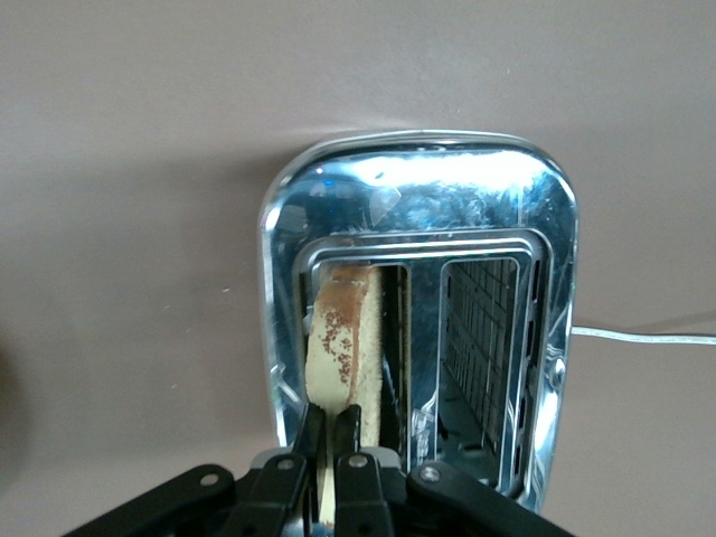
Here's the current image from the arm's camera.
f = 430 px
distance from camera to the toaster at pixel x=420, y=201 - 18 cm
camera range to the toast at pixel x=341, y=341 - 16 cm
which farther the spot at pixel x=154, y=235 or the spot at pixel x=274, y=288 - The spot at pixel x=154, y=235
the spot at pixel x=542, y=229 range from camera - 19 cm
